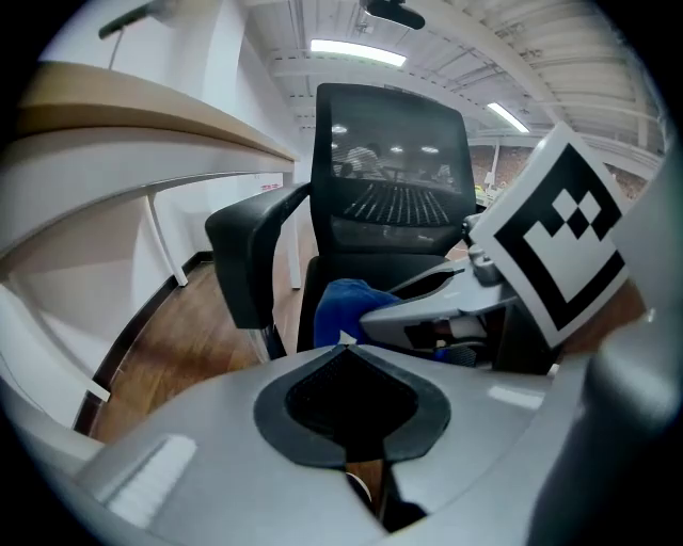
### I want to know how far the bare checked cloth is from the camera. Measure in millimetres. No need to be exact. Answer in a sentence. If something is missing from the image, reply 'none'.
none

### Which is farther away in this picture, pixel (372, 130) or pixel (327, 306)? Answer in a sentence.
Of pixel (372, 130) and pixel (327, 306), the camera is farther from pixel (372, 130).

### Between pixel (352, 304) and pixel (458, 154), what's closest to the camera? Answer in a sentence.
The nearer to the camera, of pixel (352, 304) and pixel (458, 154), is pixel (352, 304).

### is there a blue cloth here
Yep.

